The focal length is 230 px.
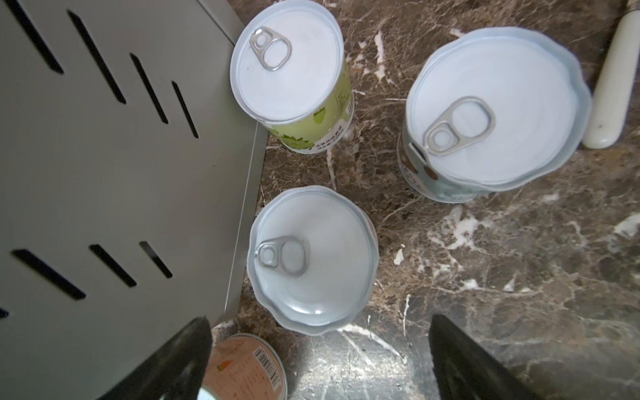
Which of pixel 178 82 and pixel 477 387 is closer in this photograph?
pixel 477 387

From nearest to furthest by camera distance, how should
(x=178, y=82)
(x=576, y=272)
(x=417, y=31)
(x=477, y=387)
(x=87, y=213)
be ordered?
(x=477, y=387) < (x=87, y=213) < (x=178, y=82) < (x=576, y=272) < (x=417, y=31)

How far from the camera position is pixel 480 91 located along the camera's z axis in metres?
0.110

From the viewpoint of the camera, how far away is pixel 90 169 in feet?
0.289

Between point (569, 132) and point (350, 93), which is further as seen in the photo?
point (350, 93)

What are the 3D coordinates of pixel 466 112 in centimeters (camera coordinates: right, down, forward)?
(7.1, -4.0, 11.1)

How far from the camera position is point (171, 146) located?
0.119m

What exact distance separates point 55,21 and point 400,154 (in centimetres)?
17.0

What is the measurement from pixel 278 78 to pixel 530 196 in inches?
7.09

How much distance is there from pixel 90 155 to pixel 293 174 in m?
0.128

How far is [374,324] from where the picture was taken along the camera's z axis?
0.170 meters

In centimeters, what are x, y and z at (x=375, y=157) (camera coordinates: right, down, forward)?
(4.4, -3.1, 18.0)

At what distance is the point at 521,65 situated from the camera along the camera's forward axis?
106 mm

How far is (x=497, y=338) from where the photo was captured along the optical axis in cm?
14.9

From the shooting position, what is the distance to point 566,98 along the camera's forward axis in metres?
0.100

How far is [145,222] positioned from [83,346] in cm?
5.1

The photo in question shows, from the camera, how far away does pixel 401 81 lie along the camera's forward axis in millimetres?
180

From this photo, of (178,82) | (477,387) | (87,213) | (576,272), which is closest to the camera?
(477,387)

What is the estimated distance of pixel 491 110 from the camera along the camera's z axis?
4.23 inches

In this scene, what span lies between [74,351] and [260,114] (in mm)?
133

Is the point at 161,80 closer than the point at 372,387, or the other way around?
the point at 161,80

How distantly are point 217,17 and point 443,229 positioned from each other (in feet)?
0.641

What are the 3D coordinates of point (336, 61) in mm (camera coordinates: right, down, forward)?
(9, -74, 130)
